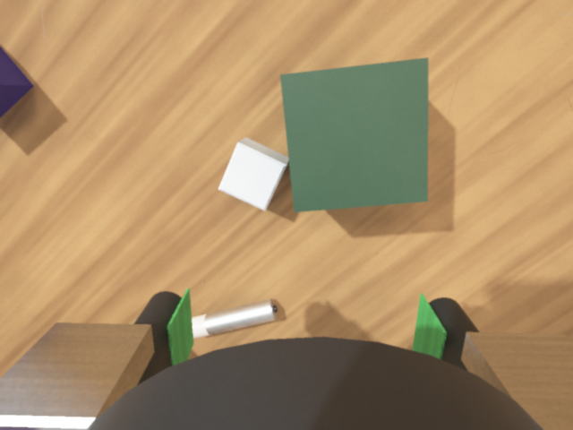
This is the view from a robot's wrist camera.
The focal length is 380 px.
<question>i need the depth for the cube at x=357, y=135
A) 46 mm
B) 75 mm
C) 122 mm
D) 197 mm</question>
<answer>C</answer>
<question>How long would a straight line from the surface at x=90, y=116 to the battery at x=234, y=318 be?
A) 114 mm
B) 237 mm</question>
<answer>A</answer>
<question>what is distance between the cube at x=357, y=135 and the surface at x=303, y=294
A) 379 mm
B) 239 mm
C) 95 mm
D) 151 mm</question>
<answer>C</answer>
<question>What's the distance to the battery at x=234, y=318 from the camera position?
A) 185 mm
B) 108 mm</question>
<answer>A</answer>
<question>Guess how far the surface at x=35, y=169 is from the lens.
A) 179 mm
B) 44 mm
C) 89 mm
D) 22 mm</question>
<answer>A</answer>
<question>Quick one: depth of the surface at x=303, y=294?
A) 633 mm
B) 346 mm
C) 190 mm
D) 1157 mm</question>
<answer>C</answer>
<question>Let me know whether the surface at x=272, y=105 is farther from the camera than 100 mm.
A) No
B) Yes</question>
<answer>B</answer>
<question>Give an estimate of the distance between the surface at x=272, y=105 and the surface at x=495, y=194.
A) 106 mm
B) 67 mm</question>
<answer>A</answer>
